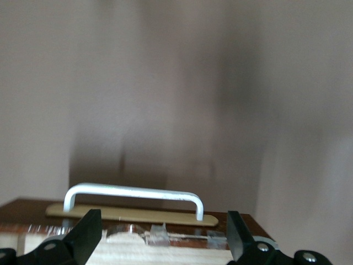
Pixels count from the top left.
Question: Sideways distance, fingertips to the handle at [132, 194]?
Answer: left by 4.7 cm

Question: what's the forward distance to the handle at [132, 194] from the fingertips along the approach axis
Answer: 10.1 cm

